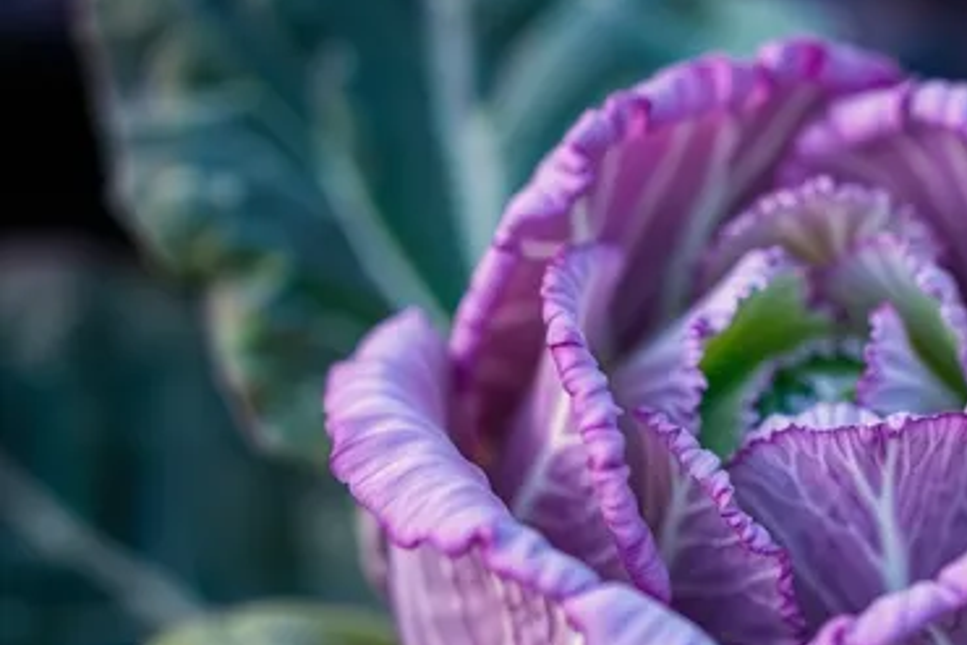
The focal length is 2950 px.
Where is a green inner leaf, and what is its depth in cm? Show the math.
Position in the image: (753, 353)
Edges: (704, 445), (803, 278)
Span in the image = sqrt((803 - 704)^2 + (445 - 278)^2) = 194 px
Real span: about 3.0 cm
Depth = focal length * real span / span in the image = 2950 * 3.0 / 194 = 45.6 cm
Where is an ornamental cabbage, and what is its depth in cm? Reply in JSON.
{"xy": [782, 479], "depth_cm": 43.3}
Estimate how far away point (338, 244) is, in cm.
56.3
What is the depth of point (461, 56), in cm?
58.8
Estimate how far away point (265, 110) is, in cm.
57.0
